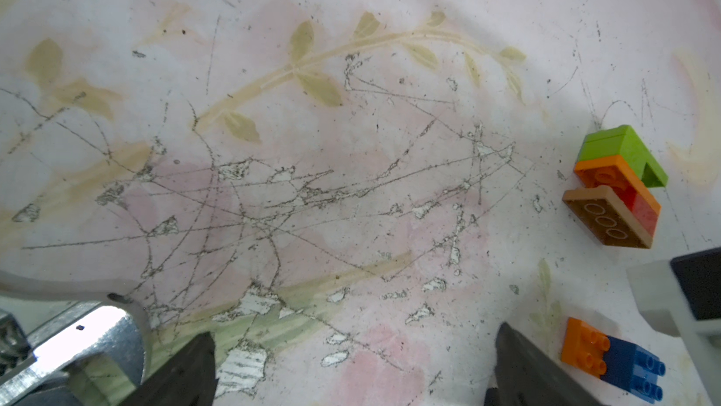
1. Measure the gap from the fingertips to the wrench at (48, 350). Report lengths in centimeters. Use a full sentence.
The distance separating the wrench at (48, 350) from the fingertips is 11.3 cm.
